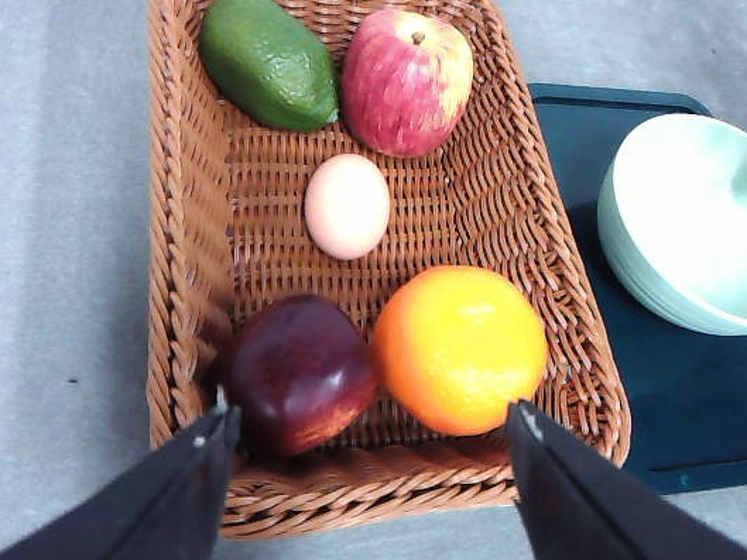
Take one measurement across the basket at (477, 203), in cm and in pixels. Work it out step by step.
Actual size ≈ 19.6 cm
Endpoints: (151, 201), (561, 204)
Apparent size = √((561 − 151)² + (204 − 201)²) = 410 px
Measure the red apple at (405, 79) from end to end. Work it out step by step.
Actual size ≈ 7.3 cm
Endpoints: (388, 152), (422, 15)
Apparent size = √((422 − 388)² + (152 − 15)²) = 141 px
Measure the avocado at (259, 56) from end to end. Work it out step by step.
Actual size ≈ 8.3 cm
Endpoints: (205, 14), (336, 115)
Apparent size = √((336 − 205)² + (115 − 14)²) = 165 px
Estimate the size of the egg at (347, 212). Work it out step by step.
Actual size ≈ 5.3 cm
Endpoints: (341, 155), (352, 258)
Apparent size = √((352 − 341)² + (258 − 155)²) = 104 px
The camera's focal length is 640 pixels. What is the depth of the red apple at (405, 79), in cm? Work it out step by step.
Depth = focal length × actual size / apparent size = 640 × 7.3 / 141 = 33.1 cm
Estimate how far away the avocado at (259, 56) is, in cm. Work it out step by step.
Depth = focal length × actual size / apparent size = 640 × 8.3 / 165 = 32.2 cm
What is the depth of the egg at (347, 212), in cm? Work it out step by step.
Depth = focal length × actual size / apparent size = 640 × 5.3 / 104 = 32.6 cm
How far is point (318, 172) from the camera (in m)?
0.32
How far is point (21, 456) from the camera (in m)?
0.27
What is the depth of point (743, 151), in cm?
39.8
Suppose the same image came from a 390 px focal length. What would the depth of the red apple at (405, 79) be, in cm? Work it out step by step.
Depth = focal length × actual size / apparent size = 390 × 7.3 / 141 = 20.2 cm
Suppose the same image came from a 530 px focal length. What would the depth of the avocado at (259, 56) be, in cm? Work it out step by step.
Depth = focal length × actual size / apparent size = 530 × 8.3 / 165 = 26.7 cm
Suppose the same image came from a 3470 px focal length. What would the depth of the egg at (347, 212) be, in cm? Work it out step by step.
Depth = focal length × actual size / apparent size = 3470 × 5.3 / 104 = 176.8 cm
